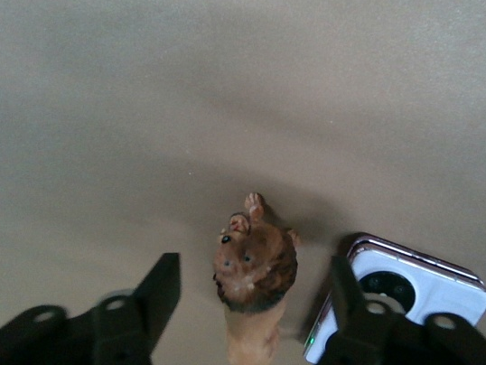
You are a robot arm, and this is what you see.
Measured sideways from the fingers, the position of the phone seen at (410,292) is 7.5 centimeters right.
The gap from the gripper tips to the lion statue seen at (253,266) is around 4.6 centimeters.
